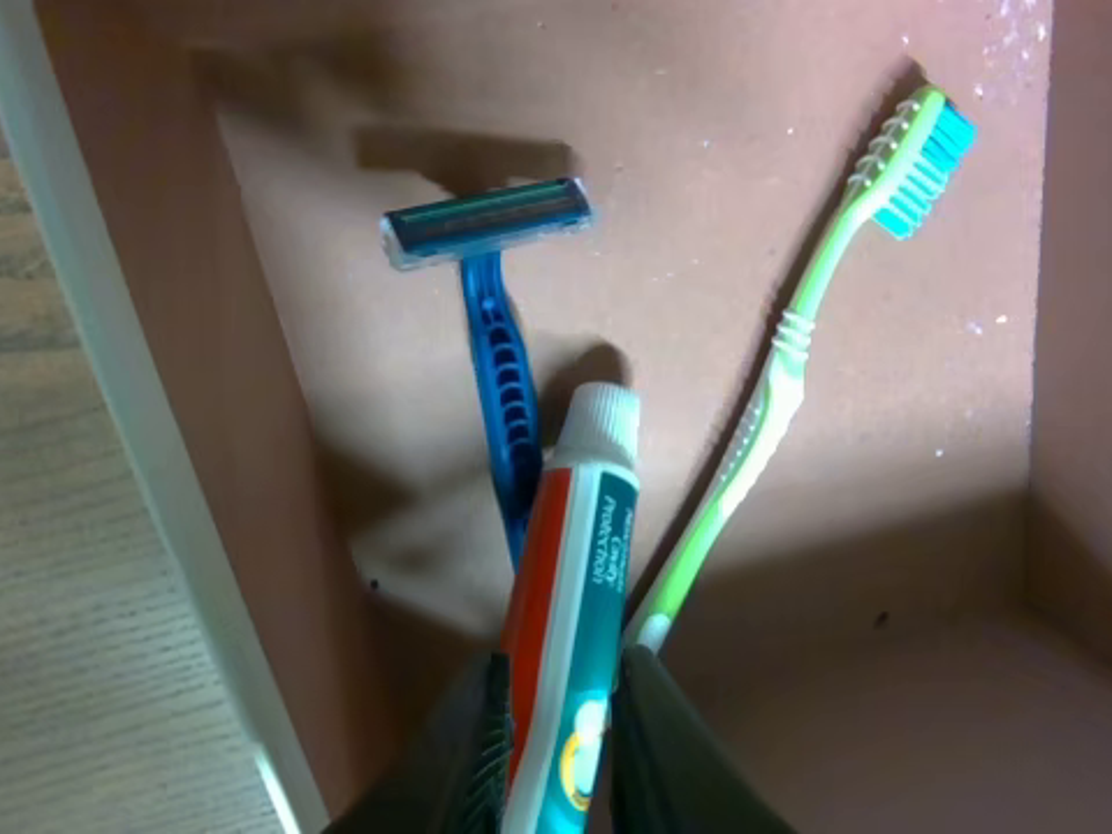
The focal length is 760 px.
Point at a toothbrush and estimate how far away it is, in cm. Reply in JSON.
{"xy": [916, 151], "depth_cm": 16.7}
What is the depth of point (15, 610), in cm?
16.9
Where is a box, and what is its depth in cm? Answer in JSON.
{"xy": [971, 647], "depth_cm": 21.7}
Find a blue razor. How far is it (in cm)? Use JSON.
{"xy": [462, 230], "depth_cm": 14.7}
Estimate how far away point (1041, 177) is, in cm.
18.6
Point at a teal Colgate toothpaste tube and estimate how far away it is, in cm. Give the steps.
Location: (561, 635)
Opposite edges: (511, 603), (621, 616)
Apparent size = √((621 − 511)² + (616 − 603)²) = 111 px
Physical size ≈ 2.1 cm
Depth = focal length × physical size ÷ apparent size = 760 × 2.1 ÷ 111 = 14.4 cm
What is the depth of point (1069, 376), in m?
0.194
